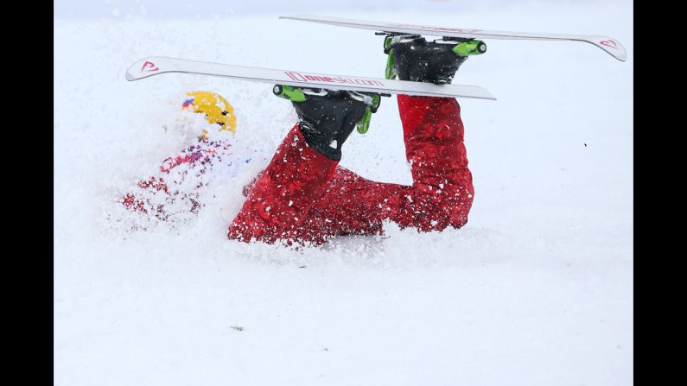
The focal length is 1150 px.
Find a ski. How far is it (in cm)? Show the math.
Location: (300, 79)
Opposite edges: (131, 66), (494, 98)
Size in pixels = sqrt((494 - 131)^2 + (98 - 66)^2) = 364 px
Physical size: about 142.2 cm
Distance from the camera = focal length * physical size / size in pixels = 1150 * 142.2 / 364 = 449.3 cm
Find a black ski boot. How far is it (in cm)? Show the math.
Location: (329, 115)
Opposite edges: (275, 94), (369, 123)
Size in pixels = sqrt((369 - 275)^2 + (123 - 94)^2) = 98 px
Physical size: about 40.2 cm
Distance from the camera = focal length * physical size / size in pixels = 1150 * 40.2 / 98 = 471.7 cm
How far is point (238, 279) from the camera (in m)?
4.646
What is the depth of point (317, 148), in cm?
476.9
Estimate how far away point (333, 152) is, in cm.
478.5
